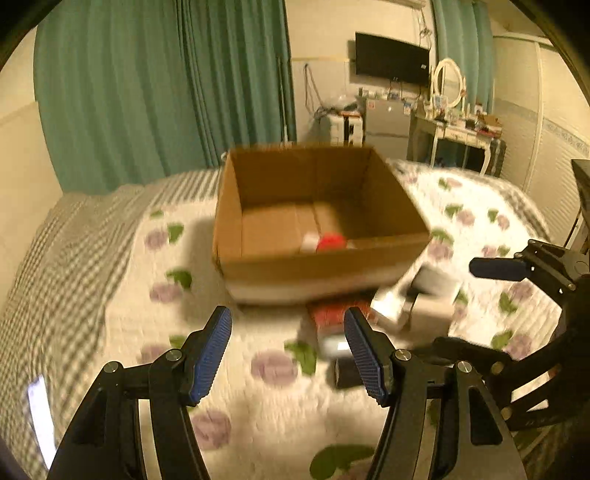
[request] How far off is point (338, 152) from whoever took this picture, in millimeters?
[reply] 316 mm
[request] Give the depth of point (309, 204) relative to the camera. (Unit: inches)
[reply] 15 in
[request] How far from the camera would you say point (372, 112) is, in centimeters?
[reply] 139 cm
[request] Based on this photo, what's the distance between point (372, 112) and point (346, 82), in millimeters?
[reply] 474 mm
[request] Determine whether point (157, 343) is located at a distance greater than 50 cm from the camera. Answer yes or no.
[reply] No
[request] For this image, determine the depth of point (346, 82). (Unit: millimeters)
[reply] 1532 mm
